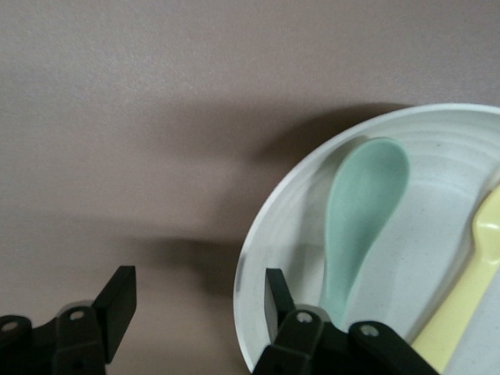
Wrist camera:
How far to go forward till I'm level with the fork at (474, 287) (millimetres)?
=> Looks like 25 millimetres.
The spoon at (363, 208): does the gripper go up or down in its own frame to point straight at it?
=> Move the gripper up.
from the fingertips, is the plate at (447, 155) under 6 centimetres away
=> No
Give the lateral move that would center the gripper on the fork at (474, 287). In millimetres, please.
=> My estimate is 152 millimetres to the right.
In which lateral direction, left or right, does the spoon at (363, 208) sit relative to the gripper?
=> For the spoon at (363, 208), it's right.
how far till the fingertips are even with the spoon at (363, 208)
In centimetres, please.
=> Something like 1.7 centimetres.
